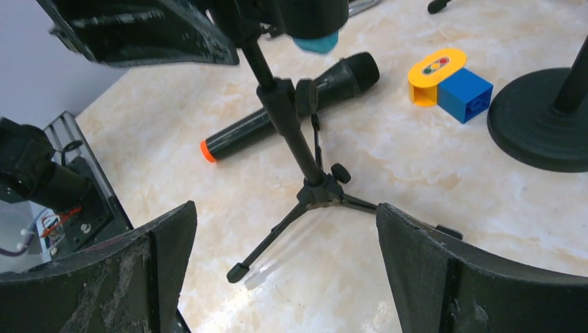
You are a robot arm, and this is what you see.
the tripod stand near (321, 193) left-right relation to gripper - Right.
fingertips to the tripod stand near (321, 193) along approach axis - 0.08 m.
